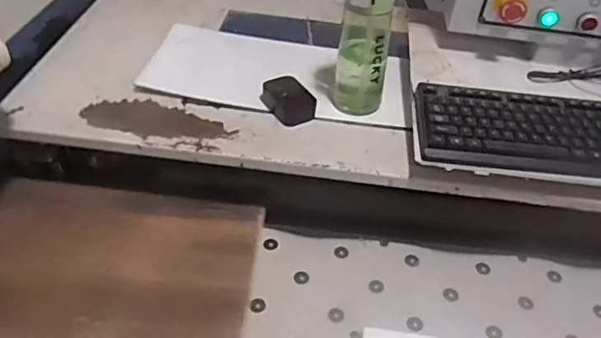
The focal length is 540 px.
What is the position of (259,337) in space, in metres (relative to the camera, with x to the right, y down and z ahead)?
(-0.049, 0.201, 0.669)

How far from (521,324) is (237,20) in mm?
677

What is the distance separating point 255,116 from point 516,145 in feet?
1.182

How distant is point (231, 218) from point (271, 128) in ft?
0.468

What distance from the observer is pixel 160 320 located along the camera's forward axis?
0.677m

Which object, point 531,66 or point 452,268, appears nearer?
point 452,268

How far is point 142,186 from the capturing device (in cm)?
96.7

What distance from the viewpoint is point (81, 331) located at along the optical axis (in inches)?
26.07

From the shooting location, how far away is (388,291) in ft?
2.378

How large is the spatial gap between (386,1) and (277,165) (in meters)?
0.258

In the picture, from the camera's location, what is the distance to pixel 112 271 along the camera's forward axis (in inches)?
28.54

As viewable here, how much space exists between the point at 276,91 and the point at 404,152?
8.09 inches

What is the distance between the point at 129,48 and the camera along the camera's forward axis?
876 millimetres

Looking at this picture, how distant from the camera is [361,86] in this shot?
2.551ft

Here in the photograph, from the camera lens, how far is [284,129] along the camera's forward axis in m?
0.765

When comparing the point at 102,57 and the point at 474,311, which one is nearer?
the point at 474,311

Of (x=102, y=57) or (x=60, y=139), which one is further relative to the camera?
(x=102, y=57)

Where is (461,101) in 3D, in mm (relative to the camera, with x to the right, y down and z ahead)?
(221, -93, 736)

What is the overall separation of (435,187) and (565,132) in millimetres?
192

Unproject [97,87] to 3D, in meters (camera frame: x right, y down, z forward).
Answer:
(-0.295, -0.120, 0.806)

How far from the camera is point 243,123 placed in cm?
77.5
